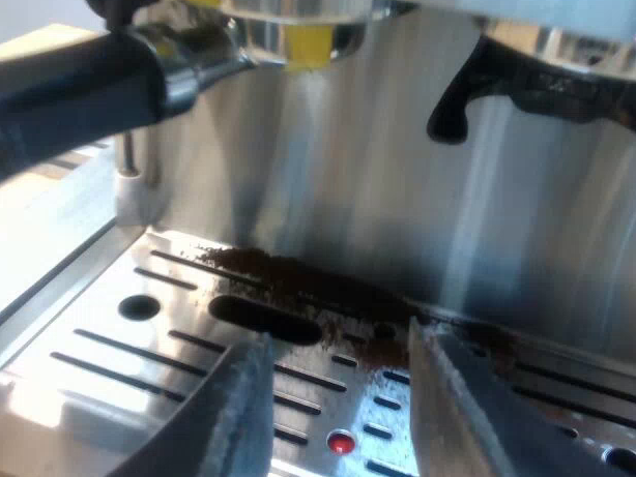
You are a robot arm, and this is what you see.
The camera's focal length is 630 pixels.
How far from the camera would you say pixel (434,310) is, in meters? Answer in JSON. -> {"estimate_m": 0.323}
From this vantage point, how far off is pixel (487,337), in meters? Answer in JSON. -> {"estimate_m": 0.312}
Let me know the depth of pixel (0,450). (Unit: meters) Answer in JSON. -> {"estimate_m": 0.257}
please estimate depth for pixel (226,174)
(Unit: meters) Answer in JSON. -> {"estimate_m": 0.323}
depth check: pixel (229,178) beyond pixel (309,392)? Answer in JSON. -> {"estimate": true}
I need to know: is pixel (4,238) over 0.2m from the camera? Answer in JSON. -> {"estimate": true}
